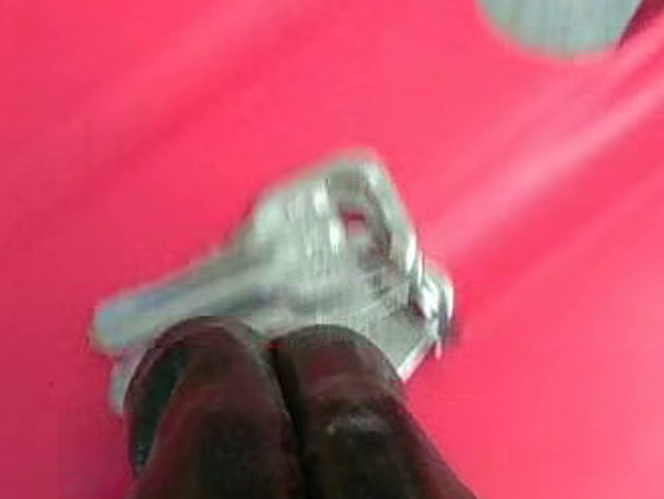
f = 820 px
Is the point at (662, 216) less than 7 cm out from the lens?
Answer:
no
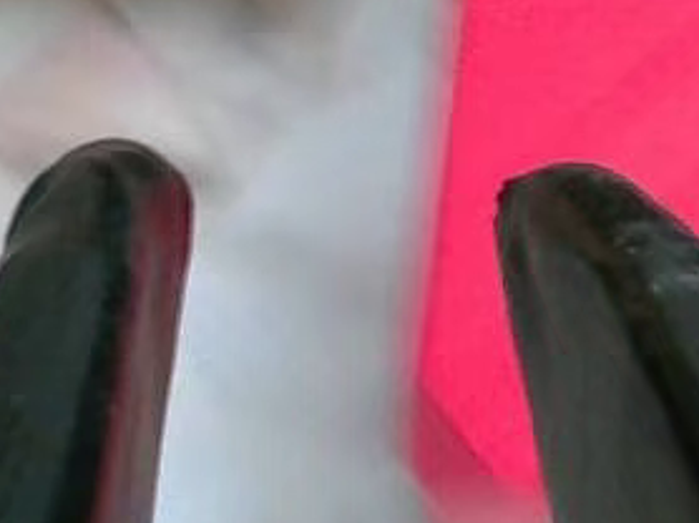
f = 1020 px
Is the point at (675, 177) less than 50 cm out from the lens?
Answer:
yes
